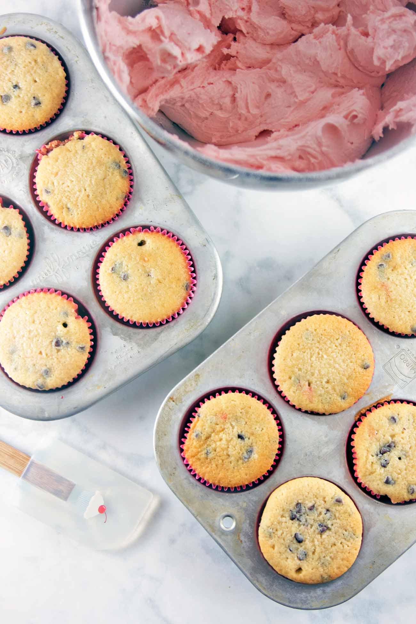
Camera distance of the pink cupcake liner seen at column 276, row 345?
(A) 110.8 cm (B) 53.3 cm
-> B
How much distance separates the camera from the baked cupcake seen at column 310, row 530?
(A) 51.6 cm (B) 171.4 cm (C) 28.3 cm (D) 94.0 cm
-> A
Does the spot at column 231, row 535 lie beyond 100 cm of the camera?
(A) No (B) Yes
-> A
